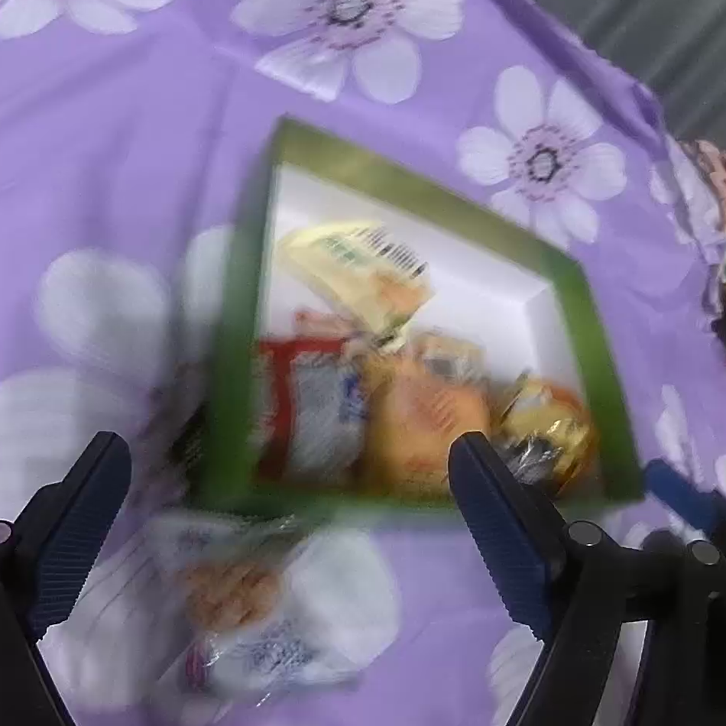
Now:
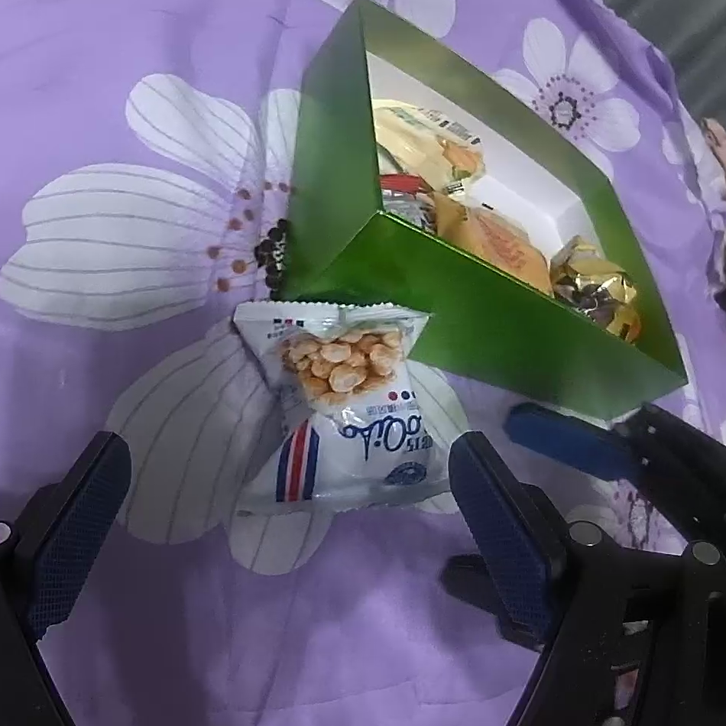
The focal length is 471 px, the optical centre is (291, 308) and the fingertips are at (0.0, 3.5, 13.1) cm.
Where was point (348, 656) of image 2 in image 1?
out of view
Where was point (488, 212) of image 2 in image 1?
[426, 358]
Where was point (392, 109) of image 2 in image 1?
[328, 239]
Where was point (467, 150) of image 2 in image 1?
[409, 286]
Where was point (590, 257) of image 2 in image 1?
[533, 407]
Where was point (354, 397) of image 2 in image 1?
[234, 631]
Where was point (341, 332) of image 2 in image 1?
[238, 556]
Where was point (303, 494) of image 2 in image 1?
[202, 690]
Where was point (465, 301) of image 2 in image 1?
[370, 514]
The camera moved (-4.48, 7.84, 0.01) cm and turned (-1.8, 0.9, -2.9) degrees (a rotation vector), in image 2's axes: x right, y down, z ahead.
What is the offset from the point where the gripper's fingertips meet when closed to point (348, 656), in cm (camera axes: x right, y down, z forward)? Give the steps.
Match in image 1: out of view, so can't triangulate
Depth ≈ 12.9 cm
Right of the camera ≈ 2.0 cm
Down from the camera ≈ 11.9 cm
Offset = (right, down, depth) - fingertips = (2.0, 11.9, 12.9) - (0.0, 3.5, 13.1) = (2.0, 8.4, -0.2) cm
If I closed now, would that point be between the fingertips? no
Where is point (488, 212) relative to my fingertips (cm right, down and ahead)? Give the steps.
Match in image 1: (426, 358)
Lens distortion: too large to triangulate
Depth ≈ 28.6 cm
Right of the camera ≈ 13.0 cm
Down from the camera ≈ -6.3 cm
Offset = (right, down, depth) - fingertips = (13.0, -6.3, 28.6) - (0.0, 3.5, 13.1) = (13.0, -9.8, 15.5) cm
If I closed now, would that point be between the fingertips? no
